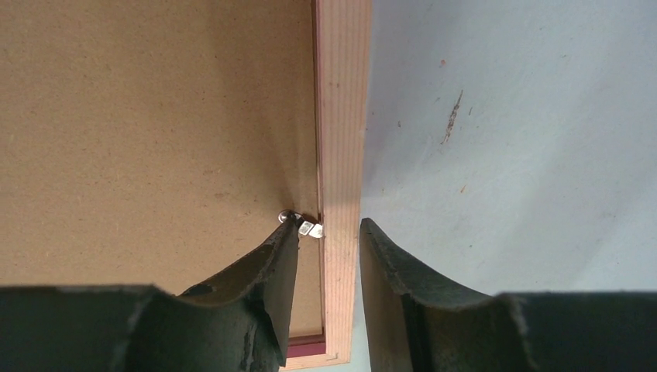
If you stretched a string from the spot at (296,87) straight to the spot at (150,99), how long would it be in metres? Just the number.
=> 0.049
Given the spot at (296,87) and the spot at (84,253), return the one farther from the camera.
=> spot at (84,253)
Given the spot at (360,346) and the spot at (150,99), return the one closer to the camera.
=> spot at (150,99)
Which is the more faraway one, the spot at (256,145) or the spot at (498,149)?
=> spot at (498,149)
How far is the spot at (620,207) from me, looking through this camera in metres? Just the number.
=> 0.187
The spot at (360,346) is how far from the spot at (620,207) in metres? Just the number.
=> 0.181
